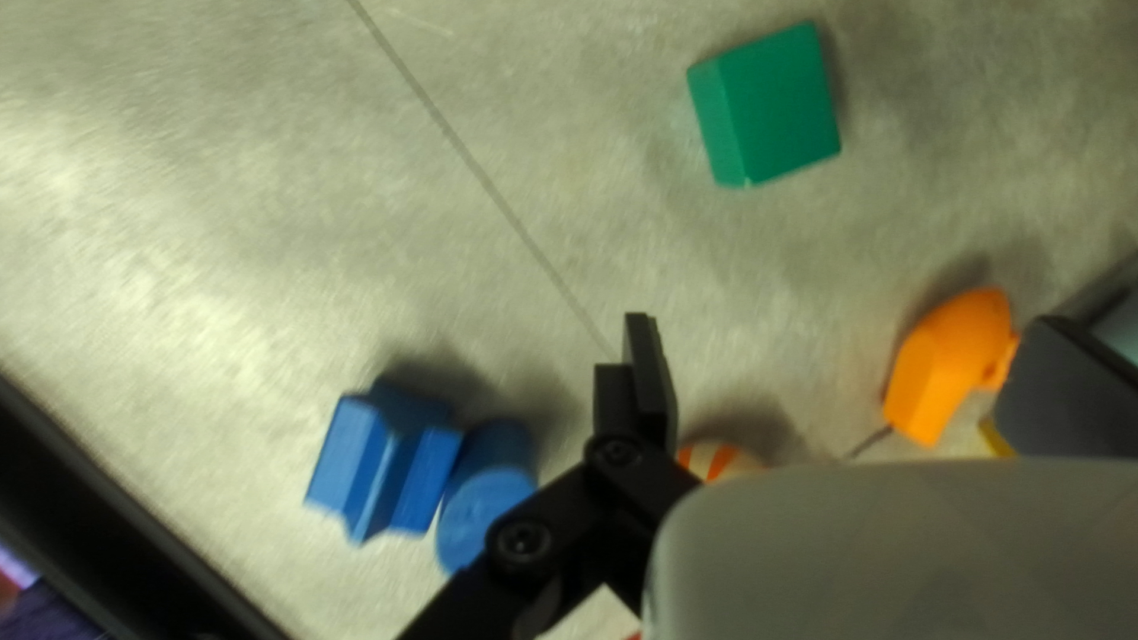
Along the camera's viewing axis, the blue ridged block located at 378,457 is 202 millimeters out.
The width of the green block located at 771,107 is 40 millimeters.
The distance from the blue ridged block located at 378,457 to the green block located at 771,107 is 163 millimeters.
The depth of the green block located at 771,107 is 188 millimeters.
